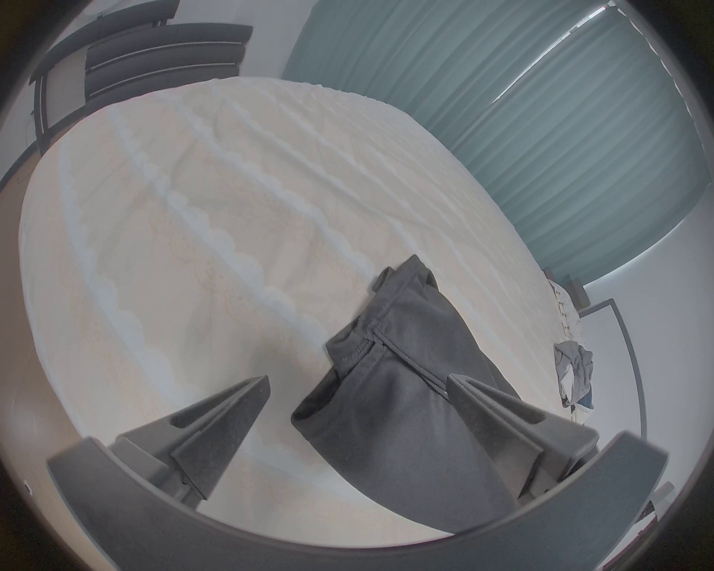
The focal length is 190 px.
* **viewer distance to the spot at pixel (x=371, y=125):** 15.3 inches
* **the spot at pixel (x=296, y=272) z-depth:** 5.4 inches
* **distant one of the spot at pixel (x=259, y=148), the spot at pixel (x=326, y=385):** The spot at pixel (x=259, y=148)
* **depth of the spot at pixel (x=508, y=346):** 10.4 inches
* **the spot at pixel (x=453, y=161) depth from viewpoint:** 31.2 inches
